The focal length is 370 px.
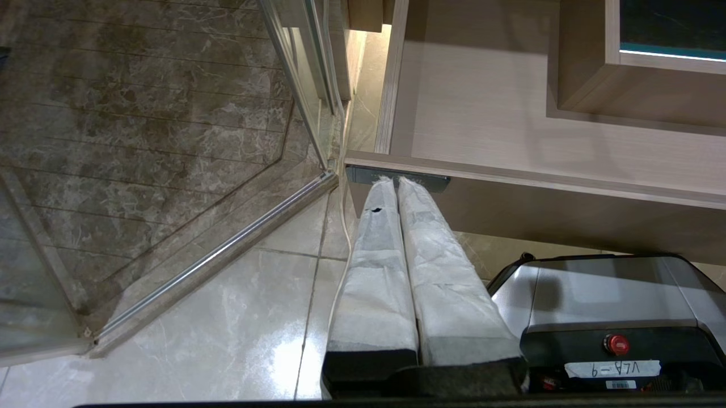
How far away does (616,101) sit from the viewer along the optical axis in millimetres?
473

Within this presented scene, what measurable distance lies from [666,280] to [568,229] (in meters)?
0.177

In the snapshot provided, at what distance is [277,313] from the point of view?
69.7cm

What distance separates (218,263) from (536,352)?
0.569 metres

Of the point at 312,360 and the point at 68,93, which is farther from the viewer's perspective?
the point at 68,93

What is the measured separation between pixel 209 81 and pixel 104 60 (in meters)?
0.254

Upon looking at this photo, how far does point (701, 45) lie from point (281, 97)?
0.724 meters

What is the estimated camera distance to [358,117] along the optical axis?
2.582 feet

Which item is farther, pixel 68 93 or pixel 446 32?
pixel 68 93

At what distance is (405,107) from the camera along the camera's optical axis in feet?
1.729

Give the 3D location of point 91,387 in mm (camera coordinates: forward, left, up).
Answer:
(670, 494, -333)

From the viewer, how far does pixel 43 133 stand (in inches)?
30.95

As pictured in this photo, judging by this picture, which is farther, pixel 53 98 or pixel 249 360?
pixel 53 98

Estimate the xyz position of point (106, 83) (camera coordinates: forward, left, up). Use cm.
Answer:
(82.1, 56.8, 27.4)

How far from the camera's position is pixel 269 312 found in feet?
2.288

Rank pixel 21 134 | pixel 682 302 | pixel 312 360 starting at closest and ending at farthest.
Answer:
pixel 682 302
pixel 312 360
pixel 21 134

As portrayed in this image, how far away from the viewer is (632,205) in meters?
0.328

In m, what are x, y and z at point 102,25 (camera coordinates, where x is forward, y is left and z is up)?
(0.867, 0.609, 0.425)

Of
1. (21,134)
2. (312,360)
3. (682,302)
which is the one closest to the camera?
(682,302)

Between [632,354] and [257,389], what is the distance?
22.95 inches

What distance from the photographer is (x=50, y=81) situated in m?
0.822

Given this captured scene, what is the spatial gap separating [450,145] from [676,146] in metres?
0.308

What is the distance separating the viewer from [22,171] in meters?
0.765
